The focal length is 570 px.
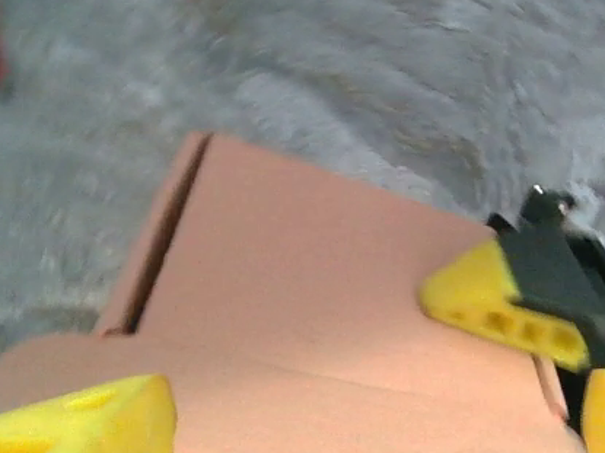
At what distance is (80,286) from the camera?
0.802ft

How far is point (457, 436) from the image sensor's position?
0.185 meters

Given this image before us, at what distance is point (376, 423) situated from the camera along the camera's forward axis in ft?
0.592

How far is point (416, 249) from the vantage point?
239 mm

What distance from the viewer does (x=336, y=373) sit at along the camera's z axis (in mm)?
190

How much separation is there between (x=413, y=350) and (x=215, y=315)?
0.071m

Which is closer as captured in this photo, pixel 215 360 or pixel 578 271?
pixel 215 360

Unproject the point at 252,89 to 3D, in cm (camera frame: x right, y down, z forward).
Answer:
(-2.6, -7.3, 30.7)

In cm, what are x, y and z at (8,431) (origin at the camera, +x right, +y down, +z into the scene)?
(-3.7, 2.6, 7.8)

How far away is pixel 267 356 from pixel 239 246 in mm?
44

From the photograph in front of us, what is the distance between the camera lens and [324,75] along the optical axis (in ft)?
1.088

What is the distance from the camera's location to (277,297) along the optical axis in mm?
204

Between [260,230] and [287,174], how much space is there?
0.111ft

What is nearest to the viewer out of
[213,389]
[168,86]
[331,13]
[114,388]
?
[114,388]

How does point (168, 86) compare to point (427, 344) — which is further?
point (168, 86)

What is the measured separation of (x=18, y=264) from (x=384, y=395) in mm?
151

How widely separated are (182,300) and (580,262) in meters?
0.162

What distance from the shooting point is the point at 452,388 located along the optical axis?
0.649 ft

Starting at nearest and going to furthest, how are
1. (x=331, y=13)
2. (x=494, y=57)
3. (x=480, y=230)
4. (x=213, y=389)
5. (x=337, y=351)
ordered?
(x=213, y=389) → (x=337, y=351) → (x=480, y=230) → (x=331, y=13) → (x=494, y=57)

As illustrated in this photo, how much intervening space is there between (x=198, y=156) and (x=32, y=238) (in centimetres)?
7.3

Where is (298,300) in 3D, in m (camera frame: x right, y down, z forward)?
(-0.001, 0.026, 0.205)

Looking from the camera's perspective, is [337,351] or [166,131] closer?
[337,351]

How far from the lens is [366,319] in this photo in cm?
20.9
